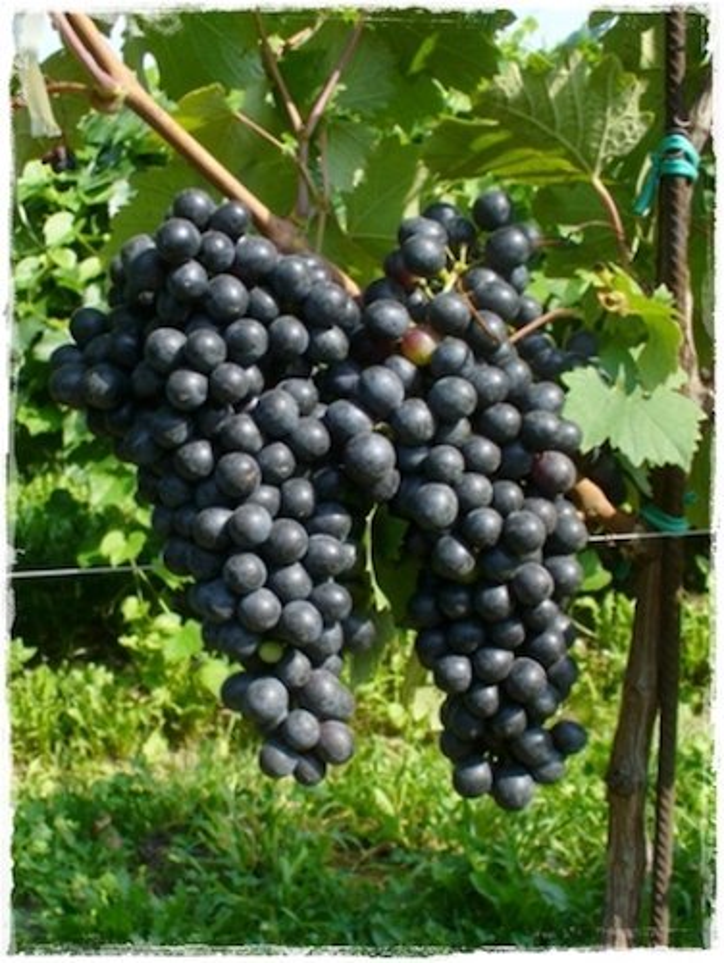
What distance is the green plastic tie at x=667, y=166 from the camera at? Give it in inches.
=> It's 37.7 inches away.
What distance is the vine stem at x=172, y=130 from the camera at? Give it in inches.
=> It's 36.8 inches away.
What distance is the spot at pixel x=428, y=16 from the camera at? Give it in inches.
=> It's 41.0 inches away.
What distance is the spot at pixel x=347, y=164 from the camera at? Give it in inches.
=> It's 42.1 inches away.
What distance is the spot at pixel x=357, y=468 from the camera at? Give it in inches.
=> It's 34.4 inches away.
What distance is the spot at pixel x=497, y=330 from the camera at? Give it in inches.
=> It's 35.7 inches away.
